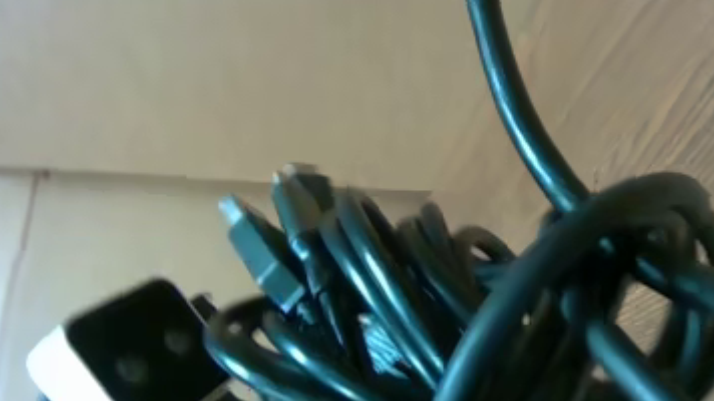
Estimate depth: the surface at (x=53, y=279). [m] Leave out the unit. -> 1.053
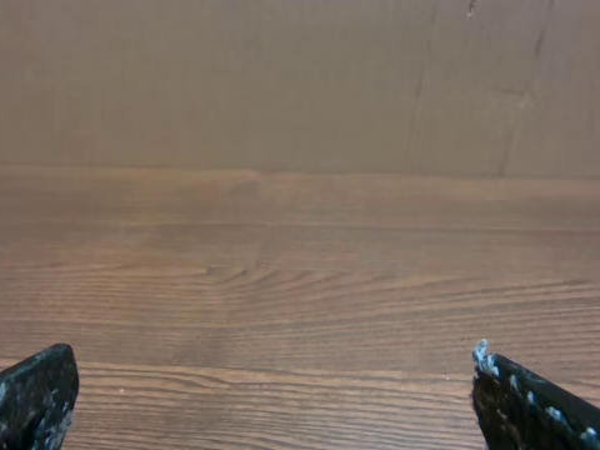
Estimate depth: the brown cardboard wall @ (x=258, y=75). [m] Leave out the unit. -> 0.554
